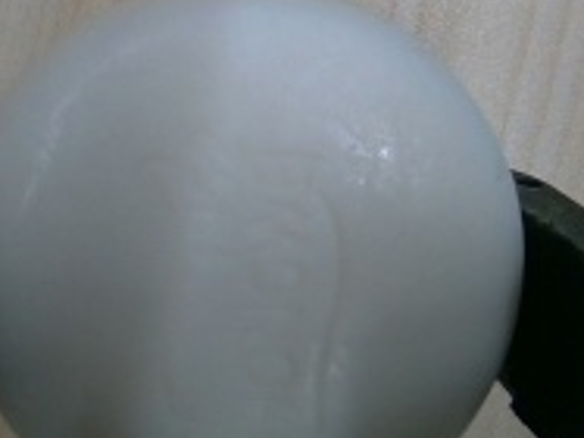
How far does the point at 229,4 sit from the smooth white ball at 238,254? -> 2.6 cm.
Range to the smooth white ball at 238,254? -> 6.9 cm.
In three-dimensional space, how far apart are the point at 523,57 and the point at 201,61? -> 7.9 cm.
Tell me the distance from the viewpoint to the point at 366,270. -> 7.2 cm.
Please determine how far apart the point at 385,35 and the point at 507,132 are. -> 6.1 cm.
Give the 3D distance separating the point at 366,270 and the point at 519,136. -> 6.9 cm.
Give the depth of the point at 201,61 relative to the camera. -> 6.7 cm.
